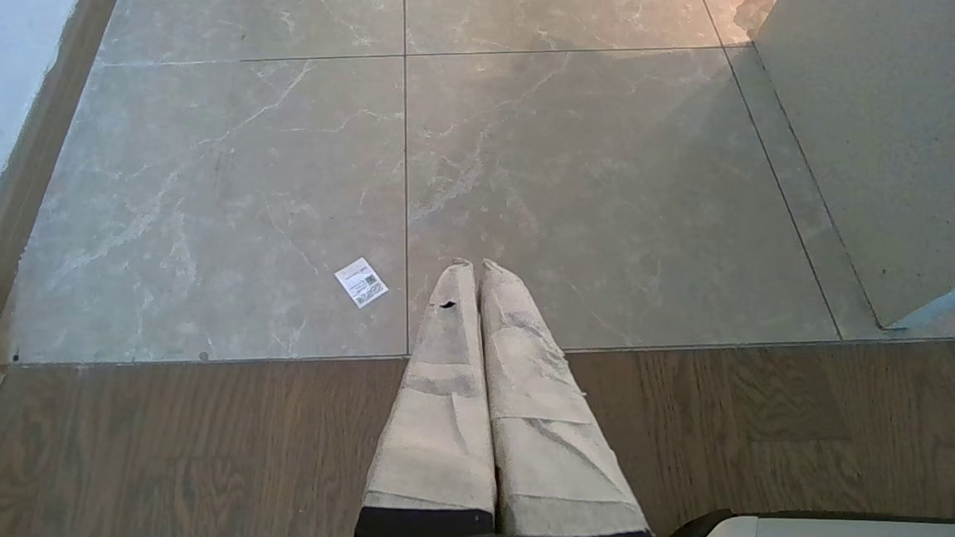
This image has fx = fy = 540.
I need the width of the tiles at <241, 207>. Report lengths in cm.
About 58.2 cm

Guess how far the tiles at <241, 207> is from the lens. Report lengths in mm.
About 866 mm

